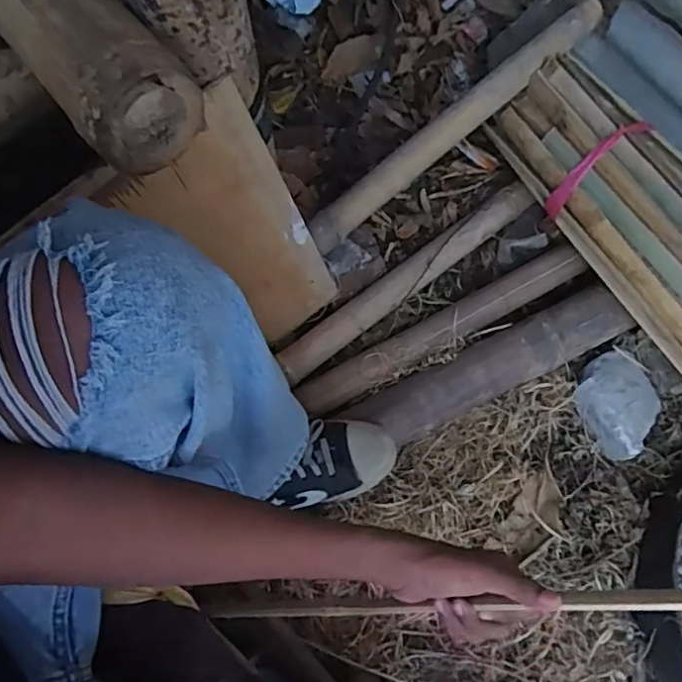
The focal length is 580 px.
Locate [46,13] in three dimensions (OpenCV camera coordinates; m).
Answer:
(-0.168, -0.188, 0.367)

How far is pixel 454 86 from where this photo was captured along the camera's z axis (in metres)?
0.977

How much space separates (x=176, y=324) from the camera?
31.3cm

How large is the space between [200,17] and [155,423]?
26.8cm

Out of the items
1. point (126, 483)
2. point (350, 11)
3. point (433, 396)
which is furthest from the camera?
point (350, 11)

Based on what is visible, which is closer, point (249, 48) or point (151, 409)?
point (151, 409)

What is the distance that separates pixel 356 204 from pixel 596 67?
414mm

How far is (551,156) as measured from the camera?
80.9 cm

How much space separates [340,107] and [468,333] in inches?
17.20

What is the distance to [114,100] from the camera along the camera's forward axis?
1.186 ft

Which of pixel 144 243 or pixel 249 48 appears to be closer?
pixel 144 243

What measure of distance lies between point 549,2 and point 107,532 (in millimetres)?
947

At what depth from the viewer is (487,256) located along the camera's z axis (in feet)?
2.939

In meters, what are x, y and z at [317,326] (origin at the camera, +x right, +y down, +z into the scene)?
(-0.031, -0.019, 0.817)

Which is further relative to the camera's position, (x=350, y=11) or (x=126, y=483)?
(x=350, y=11)

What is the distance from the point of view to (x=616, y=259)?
2.418 ft

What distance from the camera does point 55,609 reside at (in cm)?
42.7

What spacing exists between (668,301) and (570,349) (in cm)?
13.8

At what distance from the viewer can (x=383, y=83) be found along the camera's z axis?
0.970m

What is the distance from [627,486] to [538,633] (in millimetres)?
237

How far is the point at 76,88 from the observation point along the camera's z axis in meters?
0.374

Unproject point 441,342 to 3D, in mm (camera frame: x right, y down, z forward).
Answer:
(142, 4, 798)

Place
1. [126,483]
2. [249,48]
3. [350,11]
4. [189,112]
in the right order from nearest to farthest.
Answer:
[126,483]
[189,112]
[249,48]
[350,11]
